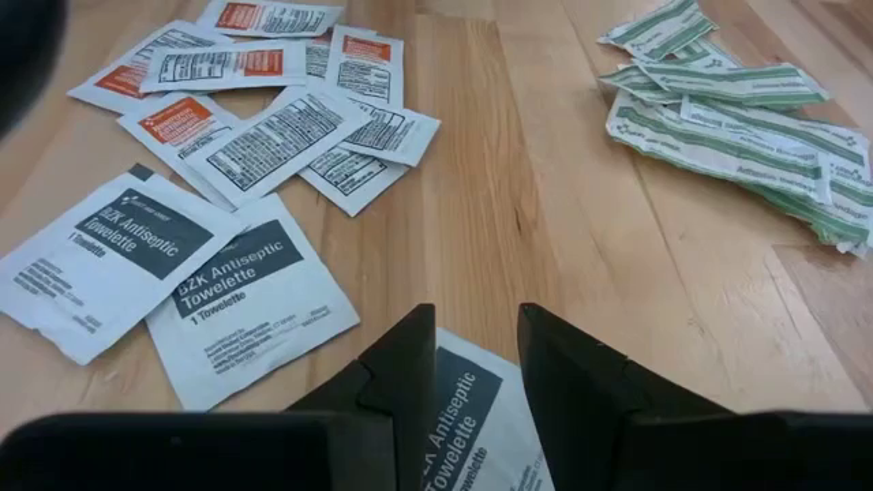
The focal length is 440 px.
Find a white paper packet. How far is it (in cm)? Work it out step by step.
Pixel: (364, 63)
Edges: (328, 58), (403, 74)
Apparent size = sqrt((403 - 328)**2 + (74 - 58)**2) = 77 px
Real size ~ 3.3 cm
Distance from the camera = focal length * real size / apparent size = 440 * 3.3 / 77 = 18.9 cm
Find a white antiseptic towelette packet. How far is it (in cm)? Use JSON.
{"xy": [259, 307], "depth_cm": 12.5}
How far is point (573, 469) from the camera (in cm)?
7.5
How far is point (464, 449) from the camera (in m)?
0.11
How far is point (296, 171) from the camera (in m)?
0.15
